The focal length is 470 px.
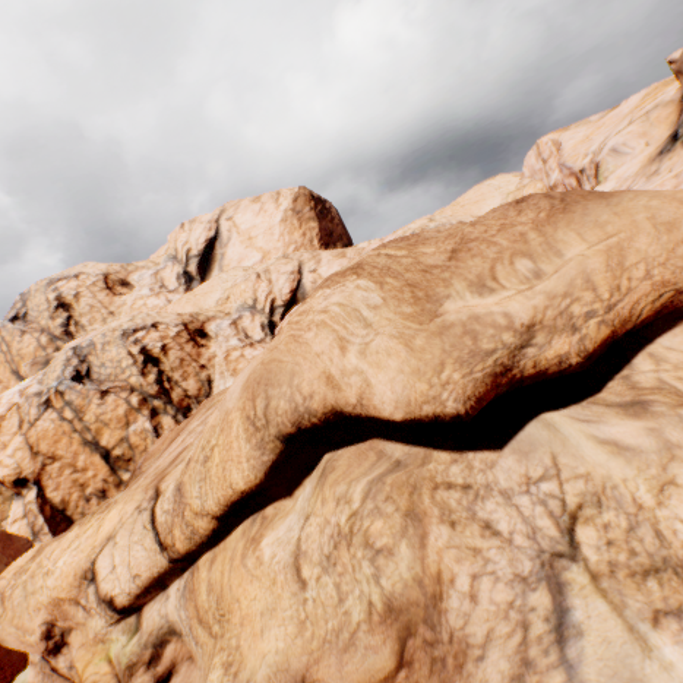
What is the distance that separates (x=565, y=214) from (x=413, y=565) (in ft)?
21.2

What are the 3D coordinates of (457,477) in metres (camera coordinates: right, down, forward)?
(1.97, 2.30, 8.00)

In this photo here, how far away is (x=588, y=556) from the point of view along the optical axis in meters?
6.37

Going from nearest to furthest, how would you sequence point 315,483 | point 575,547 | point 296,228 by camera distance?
point 575,547
point 315,483
point 296,228

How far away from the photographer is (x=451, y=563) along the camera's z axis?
23.5 feet

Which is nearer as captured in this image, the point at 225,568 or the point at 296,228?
the point at 225,568

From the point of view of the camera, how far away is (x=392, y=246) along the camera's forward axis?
9823 millimetres

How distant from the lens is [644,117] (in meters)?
32.3

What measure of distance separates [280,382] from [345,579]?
3537mm

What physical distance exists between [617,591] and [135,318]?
1736 inches

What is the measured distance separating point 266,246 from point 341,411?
7042 cm

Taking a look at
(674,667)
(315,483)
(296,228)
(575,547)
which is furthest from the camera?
(296,228)

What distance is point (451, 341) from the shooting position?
754 cm

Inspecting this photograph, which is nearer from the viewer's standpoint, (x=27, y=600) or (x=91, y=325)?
(x=27, y=600)

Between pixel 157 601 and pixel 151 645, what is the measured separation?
84 centimetres

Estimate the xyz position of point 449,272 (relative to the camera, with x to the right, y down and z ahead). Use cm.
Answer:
(199, -128, 858)

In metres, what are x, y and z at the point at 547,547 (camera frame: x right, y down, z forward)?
(2.97, 2.96, 6.80)

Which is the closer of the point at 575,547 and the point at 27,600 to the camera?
the point at 575,547

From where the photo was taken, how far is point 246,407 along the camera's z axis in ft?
29.7

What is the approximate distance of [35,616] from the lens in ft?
38.8

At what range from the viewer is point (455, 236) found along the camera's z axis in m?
9.08

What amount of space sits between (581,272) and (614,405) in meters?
2.10

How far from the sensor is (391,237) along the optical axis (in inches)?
1826
